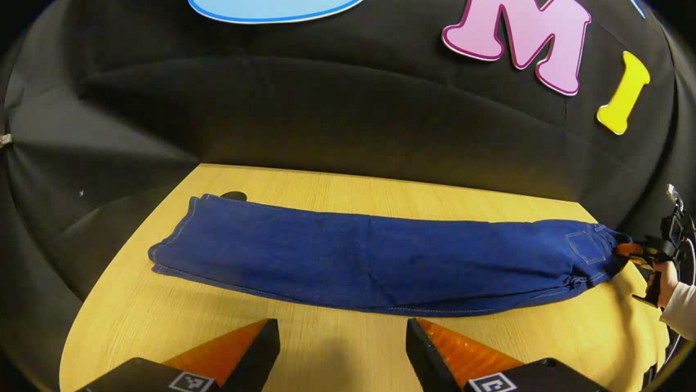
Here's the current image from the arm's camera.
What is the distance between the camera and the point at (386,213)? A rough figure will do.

49 centimetres

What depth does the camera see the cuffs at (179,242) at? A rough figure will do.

33 centimetres

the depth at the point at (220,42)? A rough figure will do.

31 centimetres

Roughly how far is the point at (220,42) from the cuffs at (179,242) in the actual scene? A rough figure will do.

36 centimetres

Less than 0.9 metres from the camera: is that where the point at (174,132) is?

yep

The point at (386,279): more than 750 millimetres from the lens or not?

nope

